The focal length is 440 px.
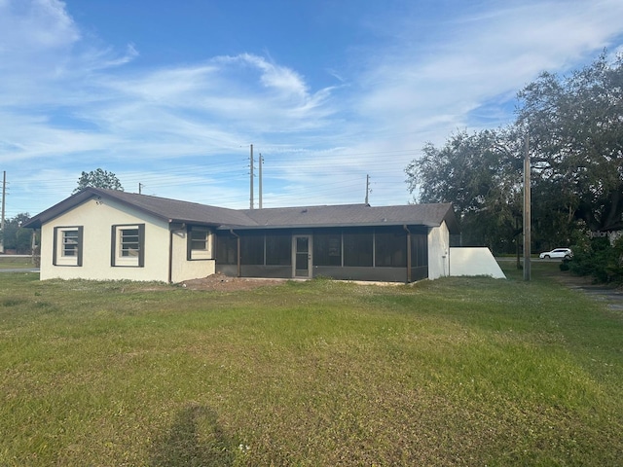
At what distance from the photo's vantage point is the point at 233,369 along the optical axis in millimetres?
4953

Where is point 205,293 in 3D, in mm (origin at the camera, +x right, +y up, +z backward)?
(-3096, -1755, -12789)

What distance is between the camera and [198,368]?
4.97 metres

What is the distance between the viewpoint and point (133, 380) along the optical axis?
4.55 meters

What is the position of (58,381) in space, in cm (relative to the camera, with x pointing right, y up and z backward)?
(-263, -155, -454)

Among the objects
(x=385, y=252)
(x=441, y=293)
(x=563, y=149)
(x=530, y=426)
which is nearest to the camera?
(x=530, y=426)

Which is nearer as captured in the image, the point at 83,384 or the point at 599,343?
the point at 83,384

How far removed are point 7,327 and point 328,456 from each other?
657 centimetres

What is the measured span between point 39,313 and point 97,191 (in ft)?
31.4

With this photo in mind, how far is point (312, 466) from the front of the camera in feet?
9.85

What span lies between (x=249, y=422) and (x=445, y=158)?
2631 cm

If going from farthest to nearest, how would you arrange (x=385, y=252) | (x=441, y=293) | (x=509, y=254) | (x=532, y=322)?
(x=509, y=254) → (x=385, y=252) → (x=441, y=293) → (x=532, y=322)

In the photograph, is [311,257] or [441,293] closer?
[441,293]

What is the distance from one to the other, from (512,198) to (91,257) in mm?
21012

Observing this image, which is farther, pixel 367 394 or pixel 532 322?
pixel 532 322

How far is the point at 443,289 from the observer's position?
47.2 feet

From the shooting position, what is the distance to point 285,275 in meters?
17.3

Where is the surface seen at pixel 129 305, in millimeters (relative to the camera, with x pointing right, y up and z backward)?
(-4102, -1639, -9859)

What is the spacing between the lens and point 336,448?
3236 millimetres

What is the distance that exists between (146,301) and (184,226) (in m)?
5.98

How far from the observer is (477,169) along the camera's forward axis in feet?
83.2

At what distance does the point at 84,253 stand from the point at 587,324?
17.4m

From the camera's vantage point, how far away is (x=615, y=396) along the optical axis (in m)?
4.14
